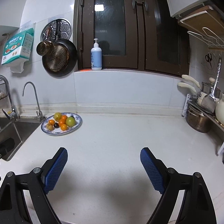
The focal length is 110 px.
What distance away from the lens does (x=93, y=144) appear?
1.275 ft

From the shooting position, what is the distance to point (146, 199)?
0.193m

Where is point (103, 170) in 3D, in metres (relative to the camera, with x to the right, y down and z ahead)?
(-0.024, 0.174, 0.284)

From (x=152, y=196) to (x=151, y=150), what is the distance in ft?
0.603

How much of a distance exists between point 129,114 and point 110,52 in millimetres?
391

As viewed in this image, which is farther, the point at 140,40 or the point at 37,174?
the point at 140,40

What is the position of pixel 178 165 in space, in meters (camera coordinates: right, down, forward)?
(0.239, 0.183, 0.285)

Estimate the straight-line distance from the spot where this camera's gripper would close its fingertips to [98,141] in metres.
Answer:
0.290

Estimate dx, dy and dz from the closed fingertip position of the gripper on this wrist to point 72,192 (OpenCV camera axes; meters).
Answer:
(-0.091, 0.166, 0.078)

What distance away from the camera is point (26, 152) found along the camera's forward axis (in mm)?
300

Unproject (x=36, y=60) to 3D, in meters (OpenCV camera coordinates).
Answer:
(-0.462, -0.336, 0.485)

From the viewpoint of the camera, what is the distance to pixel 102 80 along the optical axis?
0.565 m

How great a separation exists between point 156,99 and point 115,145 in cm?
39.9

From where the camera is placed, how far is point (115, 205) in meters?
0.182

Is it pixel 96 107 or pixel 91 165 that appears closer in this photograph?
pixel 91 165

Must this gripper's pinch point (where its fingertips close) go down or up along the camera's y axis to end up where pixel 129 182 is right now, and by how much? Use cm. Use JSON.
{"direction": "down", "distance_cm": 15.0}

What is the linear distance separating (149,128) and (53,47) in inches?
25.77

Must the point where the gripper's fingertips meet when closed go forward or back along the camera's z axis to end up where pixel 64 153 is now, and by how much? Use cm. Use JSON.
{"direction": "back", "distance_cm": 3.1}

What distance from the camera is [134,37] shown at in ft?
1.678

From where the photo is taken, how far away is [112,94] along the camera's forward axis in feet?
1.967

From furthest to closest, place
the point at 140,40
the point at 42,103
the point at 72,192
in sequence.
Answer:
the point at 42,103
the point at 140,40
the point at 72,192

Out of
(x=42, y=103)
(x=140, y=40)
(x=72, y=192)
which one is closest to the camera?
(x=72, y=192)

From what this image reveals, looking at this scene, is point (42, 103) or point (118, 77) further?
point (42, 103)

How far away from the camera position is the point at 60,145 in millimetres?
365

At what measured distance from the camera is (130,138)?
427 mm

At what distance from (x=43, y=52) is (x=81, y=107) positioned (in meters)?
0.395

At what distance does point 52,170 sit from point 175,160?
0.393m
